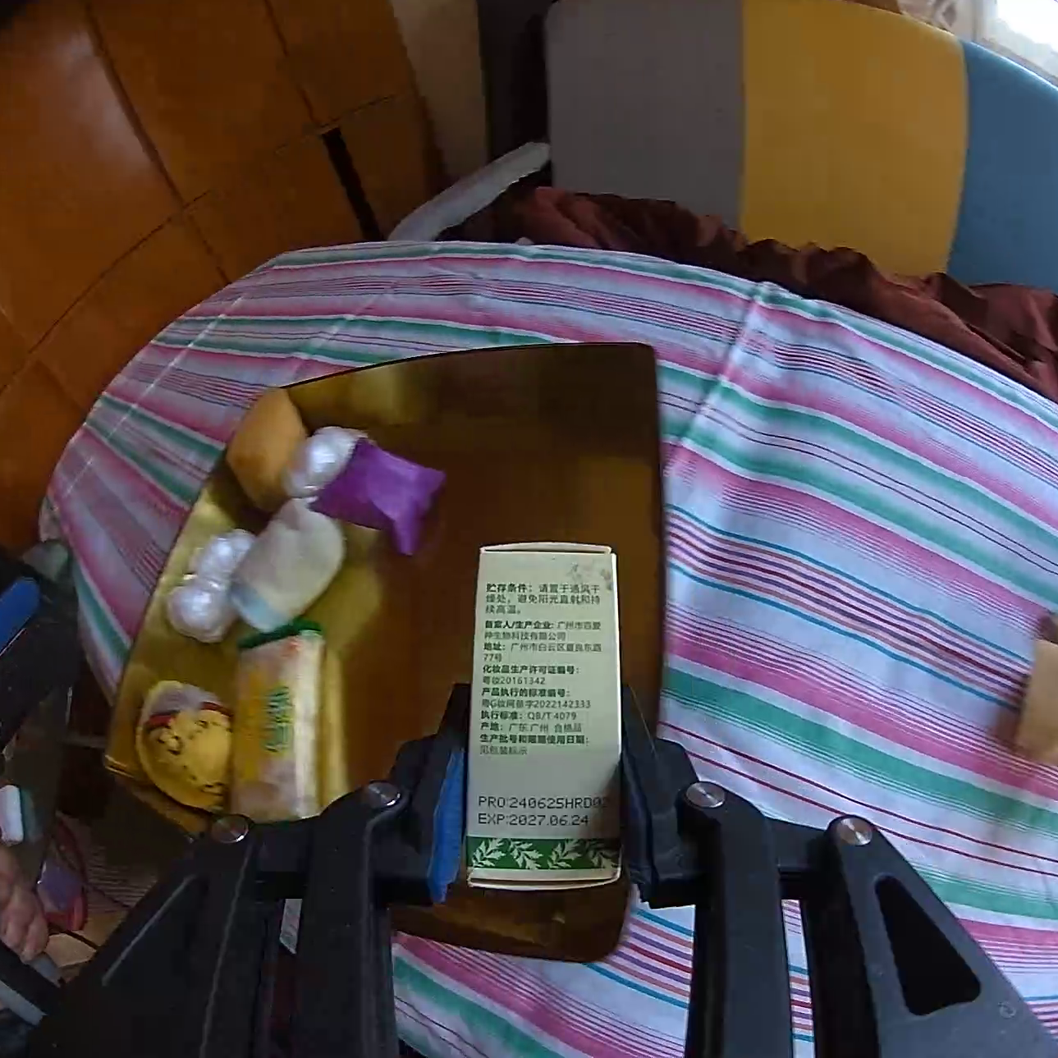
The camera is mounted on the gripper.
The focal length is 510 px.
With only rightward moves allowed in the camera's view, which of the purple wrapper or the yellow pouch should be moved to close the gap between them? the yellow pouch
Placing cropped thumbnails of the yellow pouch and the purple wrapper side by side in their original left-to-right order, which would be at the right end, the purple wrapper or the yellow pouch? the purple wrapper
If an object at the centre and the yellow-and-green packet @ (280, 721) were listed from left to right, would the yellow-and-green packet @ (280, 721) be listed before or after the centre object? before
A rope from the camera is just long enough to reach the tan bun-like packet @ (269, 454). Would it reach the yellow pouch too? yes
